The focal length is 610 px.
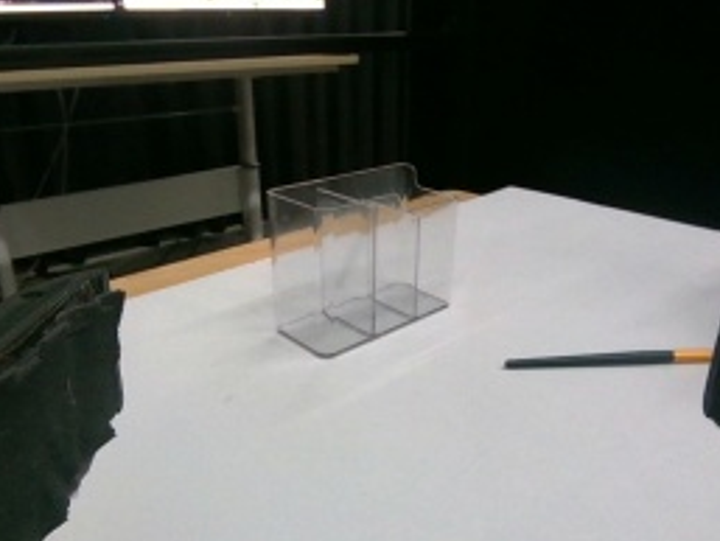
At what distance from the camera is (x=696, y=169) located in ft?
4.309

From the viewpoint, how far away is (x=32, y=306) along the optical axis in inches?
3.07

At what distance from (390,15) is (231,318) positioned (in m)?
2.410

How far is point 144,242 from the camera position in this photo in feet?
7.647

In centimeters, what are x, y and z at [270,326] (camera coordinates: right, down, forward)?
(-6.5, 4.1, 44.0)

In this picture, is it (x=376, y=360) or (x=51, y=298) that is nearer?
(x=51, y=298)

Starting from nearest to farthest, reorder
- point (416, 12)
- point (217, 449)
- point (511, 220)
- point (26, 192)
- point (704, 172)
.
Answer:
point (217, 449), point (511, 220), point (704, 172), point (416, 12), point (26, 192)

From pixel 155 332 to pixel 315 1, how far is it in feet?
5.332

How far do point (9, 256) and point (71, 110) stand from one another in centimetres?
58.0

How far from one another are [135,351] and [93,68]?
94.5 cm

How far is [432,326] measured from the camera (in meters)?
0.441

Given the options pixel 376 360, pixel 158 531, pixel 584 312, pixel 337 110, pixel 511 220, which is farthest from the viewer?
pixel 337 110

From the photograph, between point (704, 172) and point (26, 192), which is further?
point (26, 192)

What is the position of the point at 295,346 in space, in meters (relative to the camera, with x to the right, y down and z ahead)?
(-0.044, 0.052, 0.413)

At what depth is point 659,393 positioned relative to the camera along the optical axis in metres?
0.361

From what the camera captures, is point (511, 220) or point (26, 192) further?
point (26, 192)

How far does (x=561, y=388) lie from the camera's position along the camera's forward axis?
36.7 cm

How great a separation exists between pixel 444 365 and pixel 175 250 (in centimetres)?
203.6

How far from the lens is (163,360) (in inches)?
15.47

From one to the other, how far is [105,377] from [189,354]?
1.073ft

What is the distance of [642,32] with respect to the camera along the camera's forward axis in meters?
1.327

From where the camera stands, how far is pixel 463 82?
1.586m

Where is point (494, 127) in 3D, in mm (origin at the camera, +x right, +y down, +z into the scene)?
(369, -392, 1673)
